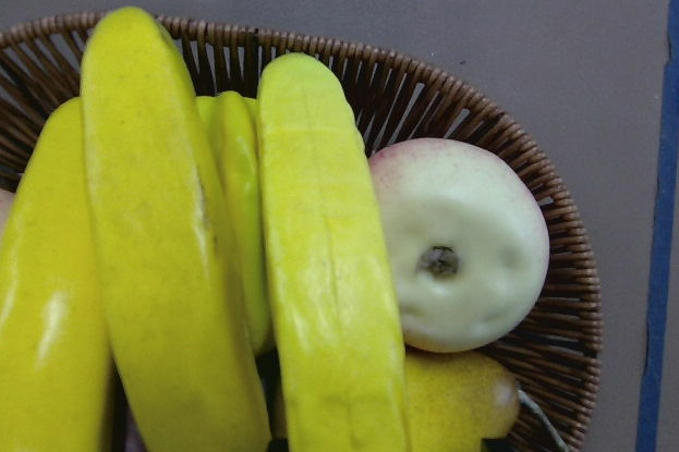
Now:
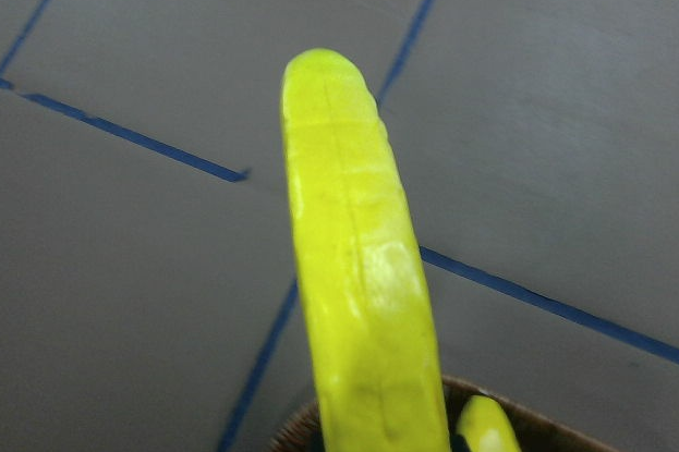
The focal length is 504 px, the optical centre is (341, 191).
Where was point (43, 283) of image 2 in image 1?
out of view
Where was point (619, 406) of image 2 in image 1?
[372, 26]
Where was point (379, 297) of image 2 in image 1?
moved
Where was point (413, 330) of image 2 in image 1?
moved
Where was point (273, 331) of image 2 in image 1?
out of view
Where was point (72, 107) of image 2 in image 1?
out of view
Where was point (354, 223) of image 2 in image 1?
moved
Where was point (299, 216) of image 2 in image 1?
moved
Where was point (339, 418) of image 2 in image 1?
moved
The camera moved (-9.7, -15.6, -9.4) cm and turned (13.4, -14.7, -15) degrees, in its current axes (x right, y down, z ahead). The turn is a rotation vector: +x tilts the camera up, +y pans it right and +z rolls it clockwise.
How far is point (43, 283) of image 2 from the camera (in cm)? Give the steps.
Match in image 1: out of view, so can't triangulate
Estimated depth: about 44.7 cm
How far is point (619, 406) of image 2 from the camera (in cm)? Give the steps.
Match in image 1: (372, 26)
Lens distortion: small
Without the rotation = (372, 26) rotated by (-13.4, 14.7, 15) degrees = (529, 174)
Shift in y = 174 - 406 = -232 px
Pixels from centre = 174 - 191 = -17 px
Depth = (focal length * move down - pixels from centre * move ahead) / shift = (504 * (-15.6) - (-17) * (-9.4)) / (-232) = (-7862.4 - 159.8) / (-232) = -8022.2 / (-232) = 34.6 cm
